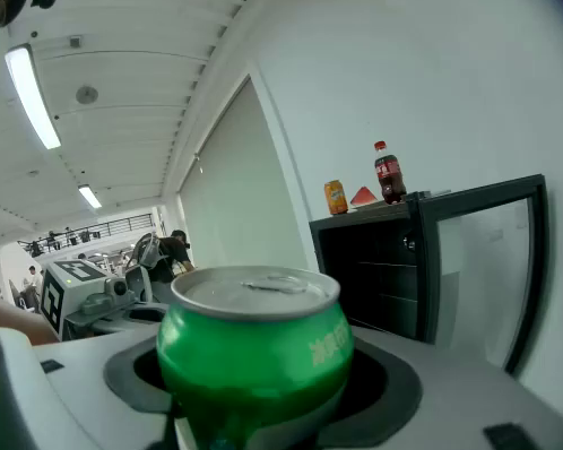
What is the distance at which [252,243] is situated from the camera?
5.707 feet

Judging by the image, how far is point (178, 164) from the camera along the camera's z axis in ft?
9.120

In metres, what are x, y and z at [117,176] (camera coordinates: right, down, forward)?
(-2.982, -0.973, 2.290)

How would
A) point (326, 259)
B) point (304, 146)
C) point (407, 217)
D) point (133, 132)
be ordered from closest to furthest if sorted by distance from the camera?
point (407, 217) → point (326, 259) → point (304, 146) → point (133, 132)

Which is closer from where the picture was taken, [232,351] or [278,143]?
[232,351]

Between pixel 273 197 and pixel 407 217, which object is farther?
pixel 273 197

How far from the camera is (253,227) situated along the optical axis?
169.5cm

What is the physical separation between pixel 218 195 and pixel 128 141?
5.445ft

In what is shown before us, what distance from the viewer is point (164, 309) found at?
0.510 feet

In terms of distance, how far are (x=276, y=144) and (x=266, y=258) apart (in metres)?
1.017

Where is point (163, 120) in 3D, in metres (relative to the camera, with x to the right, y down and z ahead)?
(-1.581, -1.501, 1.865)

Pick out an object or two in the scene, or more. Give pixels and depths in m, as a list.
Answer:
- green aluminium drink can (254,370): 0.052 m

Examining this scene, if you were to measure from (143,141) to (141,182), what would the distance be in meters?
1.328

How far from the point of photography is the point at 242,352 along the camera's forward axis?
2.16 inches

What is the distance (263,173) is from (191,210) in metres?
2.241

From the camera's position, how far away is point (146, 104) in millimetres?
1469

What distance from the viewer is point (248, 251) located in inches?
72.08

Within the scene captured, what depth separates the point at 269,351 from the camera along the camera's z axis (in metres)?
0.057
